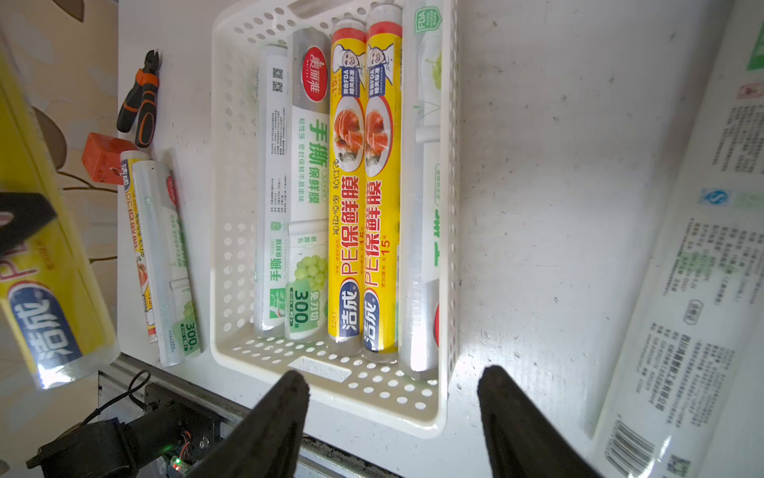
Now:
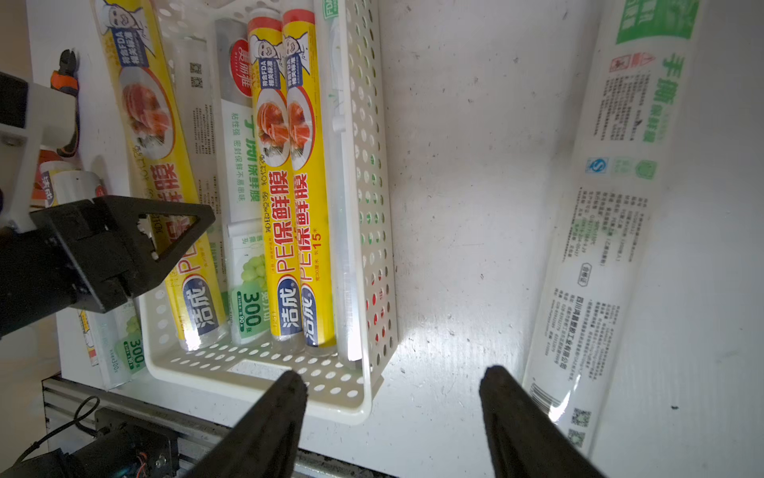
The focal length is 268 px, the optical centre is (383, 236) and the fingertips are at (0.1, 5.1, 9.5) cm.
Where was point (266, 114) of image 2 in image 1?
[344, 120]
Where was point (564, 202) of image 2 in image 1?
[664, 232]
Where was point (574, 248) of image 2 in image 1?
[680, 282]
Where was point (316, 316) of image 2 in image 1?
[379, 322]
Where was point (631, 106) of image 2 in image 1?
[762, 137]
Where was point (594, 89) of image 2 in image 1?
[712, 115]
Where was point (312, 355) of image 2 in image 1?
[371, 360]
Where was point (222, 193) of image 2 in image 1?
[288, 193]
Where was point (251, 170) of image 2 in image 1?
[312, 173]
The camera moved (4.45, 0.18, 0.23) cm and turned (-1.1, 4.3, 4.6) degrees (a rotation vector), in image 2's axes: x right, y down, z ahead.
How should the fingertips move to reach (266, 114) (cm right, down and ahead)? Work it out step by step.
Match in image 1: (344, 120)
Lens distortion: small
With the camera's turn undone = (344, 120) rotated by (1.1, -4.3, -4.6) degrees = (313, 116)
Parallax in x = 313 − 266 = 47 px
Pixels from centre = 313 − 383 = -70 px
Depth = (focal length × move right − pixels from centre × move ahead) / parallax = (268 × 4.45 − (-70) × 0.23) / 47 = (1192.6 − (-16.1)) / 47 = 1208.7 / 47 = 25.7 cm
Right of the camera ≈ -11.3 cm
Down from the camera ≈ -10.9 cm
From the fingertips = (right, down, depth) − fingertips = (-11.3, -10.9, 25.7) − (0.1, 5.1, 9.5) = (-11.4, -16.0, 16.2) cm
Would the fingertips close on that exact spot? no
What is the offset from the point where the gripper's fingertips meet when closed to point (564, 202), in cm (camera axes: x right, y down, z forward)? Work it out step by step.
Match in image 1: (664, 232)
Lens distortion: small
With the camera's turn undone = (664, 232) rotated by (1.1, -4.3, -4.6) degrees = (624, 207)
Parallax in x = 624 − 564 = 60 px
Pixels from centre = 624 − 383 = 241 px
Depth = (focal length × move right − pixels from centre × move ahead) / parallax = (268 × 4.45 − 241 × 0.23) / 60 = (1192.6 − 55.43) / 60 = 1137.17 / 60 = 19.0 cm
Right of the camera ≈ 12.8 cm
Down from the camera ≈ -2.2 cm
From the fingertips = (right, down, depth) − fingertips = (12.8, -2.2, 19.0) − (0.1, 5.1, 9.5) = (12.7, -7.3, 9.5) cm
Would the fingertips close on that exact spot? no
